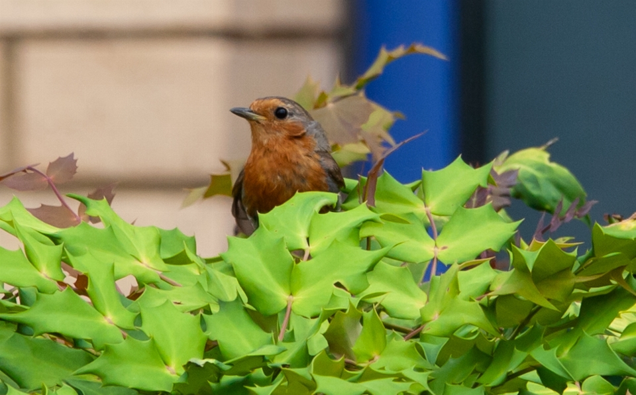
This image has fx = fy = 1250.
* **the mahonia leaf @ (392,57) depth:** 49.3 cm
